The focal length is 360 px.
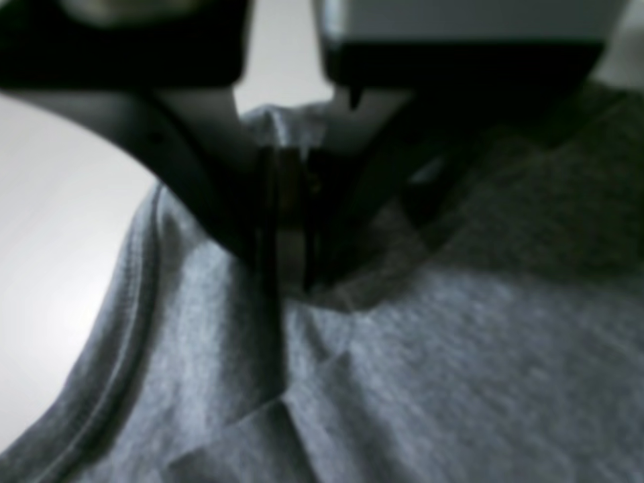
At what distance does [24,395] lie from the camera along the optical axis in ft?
0.41

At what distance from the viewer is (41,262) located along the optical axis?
0.512 ft

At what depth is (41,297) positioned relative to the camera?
0.15 meters

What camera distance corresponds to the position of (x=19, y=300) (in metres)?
0.15

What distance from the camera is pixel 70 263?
0.15m

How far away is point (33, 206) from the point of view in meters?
0.18

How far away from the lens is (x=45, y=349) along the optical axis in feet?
0.44
